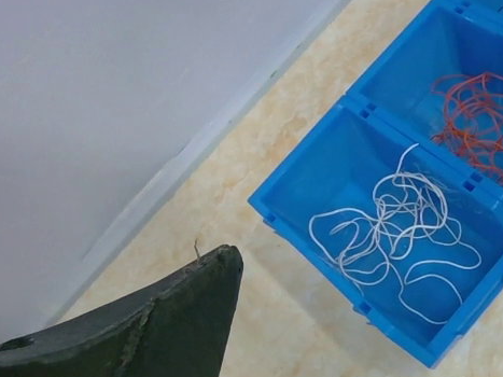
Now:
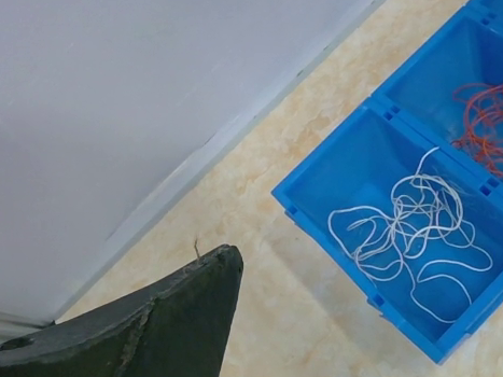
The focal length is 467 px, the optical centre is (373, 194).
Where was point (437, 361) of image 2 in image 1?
[430, 365]
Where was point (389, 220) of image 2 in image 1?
[372, 221]
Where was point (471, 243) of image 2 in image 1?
[458, 241]
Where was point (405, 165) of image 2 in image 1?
[386, 163]
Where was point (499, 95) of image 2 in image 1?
[478, 85]
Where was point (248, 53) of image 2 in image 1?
[217, 56]
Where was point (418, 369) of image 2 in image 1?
[411, 374]
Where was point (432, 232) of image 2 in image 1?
[417, 231]
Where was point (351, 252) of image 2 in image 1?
[335, 257]
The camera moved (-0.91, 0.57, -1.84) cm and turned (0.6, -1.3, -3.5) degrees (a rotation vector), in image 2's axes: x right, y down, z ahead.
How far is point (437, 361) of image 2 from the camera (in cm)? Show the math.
Same point in image 1: (430, 365)
Lens distortion: small
With the camera's turn undone = (430, 365) rotated by (-0.6, 1.3, 3.5) degrees = (430, 375)
Shift in y = 375 − 361 = 14 px
Pixels from centre = 375 − 194 = 181 px
Depth = (focal length × move down − pixels from centre × move ahead) / shift = (467 × 0.57 − 181 × (-1.84)) / 14 = (266.19 − (-333.04)) / 14 = 599.23 / 14 = 42.8 cm
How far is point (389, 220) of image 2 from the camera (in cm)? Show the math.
Same point in image 1: (372, 221)
Lens distortion: small
With the camera's turn undone = (372, 221) rotated by (-0.6, 1.3, 3.5) degrees = (381, 226)
Shift in x = 381 − 389 = -8 px, too small to triangulate
Depth by eye ≈ 55.9 cm
